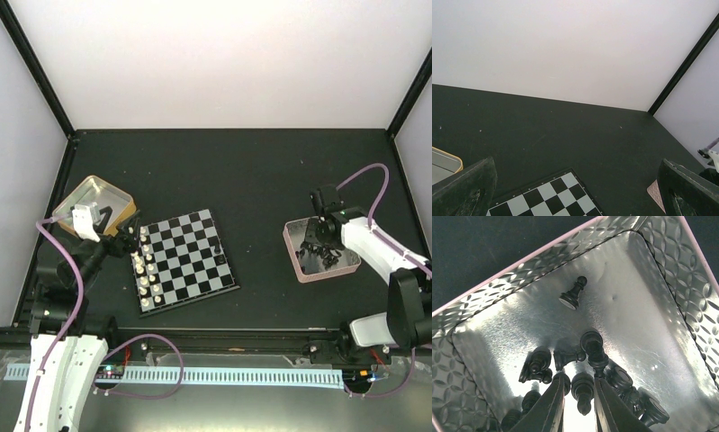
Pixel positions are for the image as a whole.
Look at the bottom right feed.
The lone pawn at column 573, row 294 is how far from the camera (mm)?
128 mm.
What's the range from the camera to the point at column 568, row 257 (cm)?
12.9 cm.
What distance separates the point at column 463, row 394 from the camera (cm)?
12.8 cm.
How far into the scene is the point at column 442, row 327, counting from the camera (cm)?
12.7 cm.
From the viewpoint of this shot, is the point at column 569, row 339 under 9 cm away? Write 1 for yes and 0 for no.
0
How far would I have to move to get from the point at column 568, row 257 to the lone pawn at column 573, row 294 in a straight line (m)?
0.027 m.
